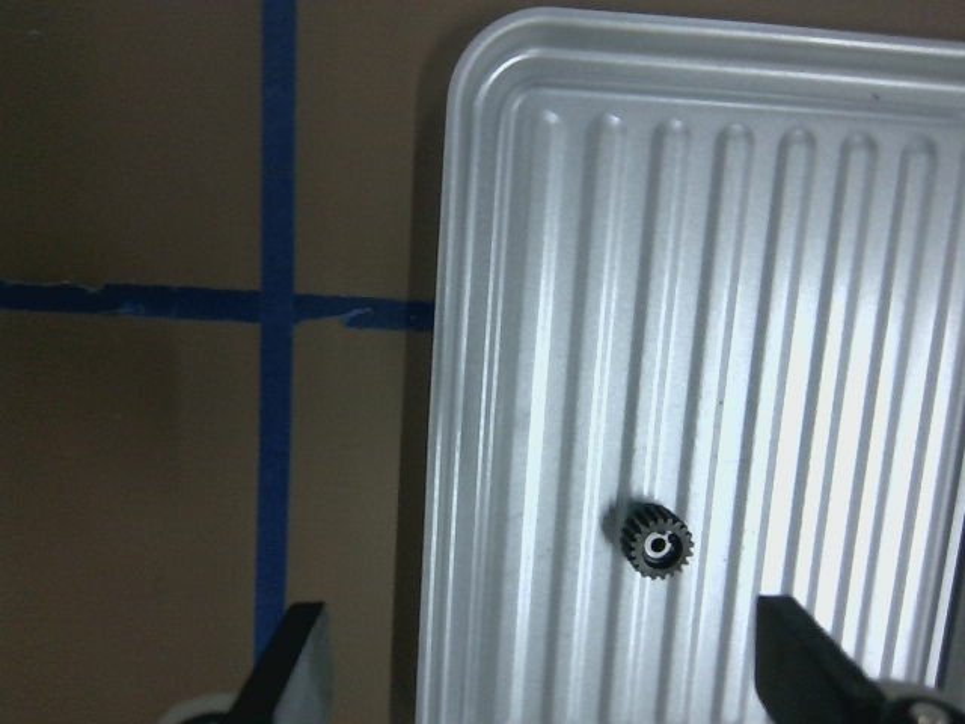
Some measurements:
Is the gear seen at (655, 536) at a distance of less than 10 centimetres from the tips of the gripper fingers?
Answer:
yes
